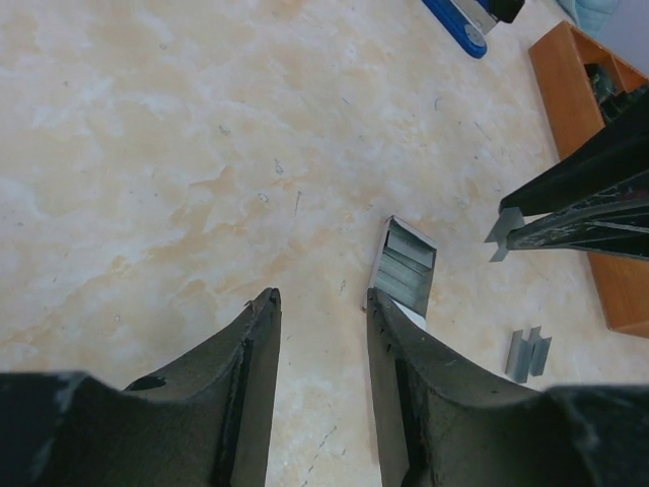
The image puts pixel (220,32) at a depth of 0.29 metres.
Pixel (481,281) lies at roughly 0.32 metres from the camera.
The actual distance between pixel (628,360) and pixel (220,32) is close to 0.42 metres.
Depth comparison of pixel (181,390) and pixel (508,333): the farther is pixel (508,333).
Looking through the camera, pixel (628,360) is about 0.38 metres away.
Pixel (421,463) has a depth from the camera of 0.07 metres.
